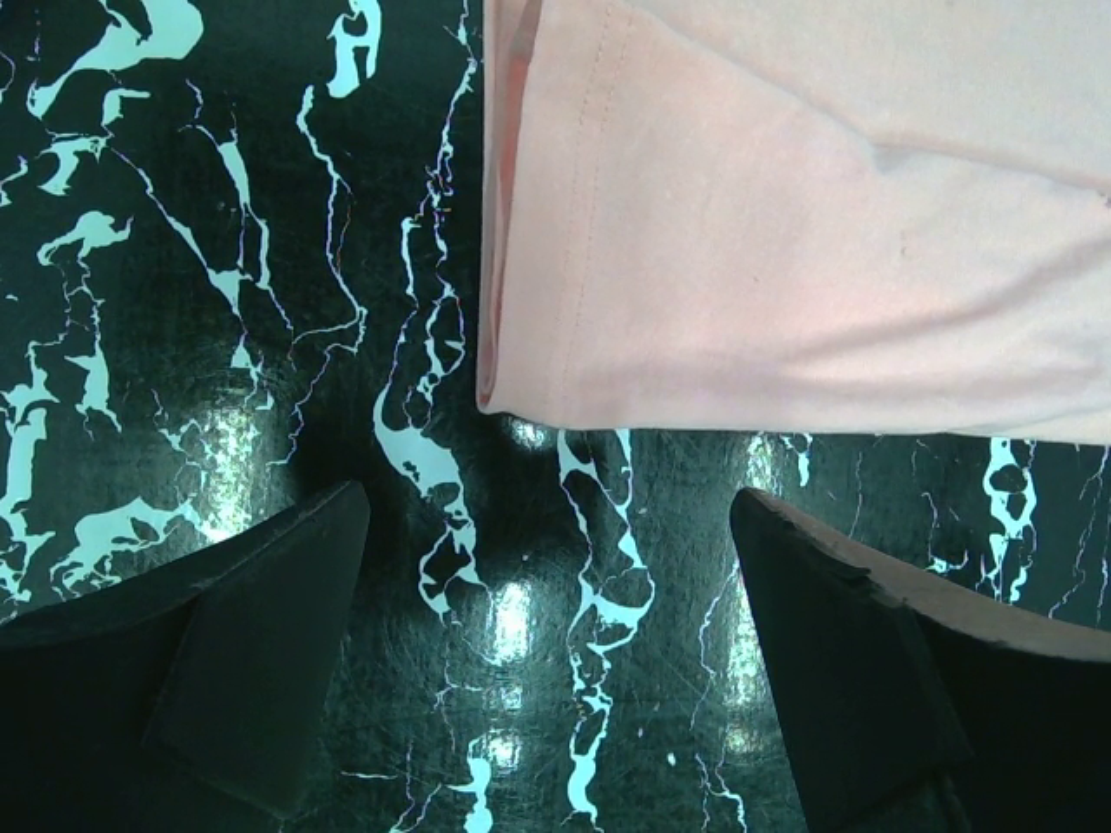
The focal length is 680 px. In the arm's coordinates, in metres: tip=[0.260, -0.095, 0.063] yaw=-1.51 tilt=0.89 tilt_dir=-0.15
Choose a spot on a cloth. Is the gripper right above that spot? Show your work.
Cloth: pixel (776, 216)
Going straight down, the gripper lands at: (503, 486)
Error right in the image ≈ 0.087 m
Error up in the image ≈ 0.088 m
Image right, in the arm's axes = (cos(yaw), sin(yaw)) = (cos(-1.51), sin(-1.51)) = (0.061, -0.998)
Image up, in the arm's axes = (-sin(yaw), cos(yaw)) = (0.998, 0.061)
Move = error right × image right + error up × image up = 0.087 × (0.061, -0.998) + 0.088 × (0.998, 0.061) = (0.093, -0.081) m
Target = tip + move = (0.260, -0.095) + (0.093, -0.081) = (0.353, -0.176) m
Length of the move = √(0.093² + (-0.081)²) = 0.123 m
Lined up (within 0.02 m)? 0.123 ≥ 0.02, so no
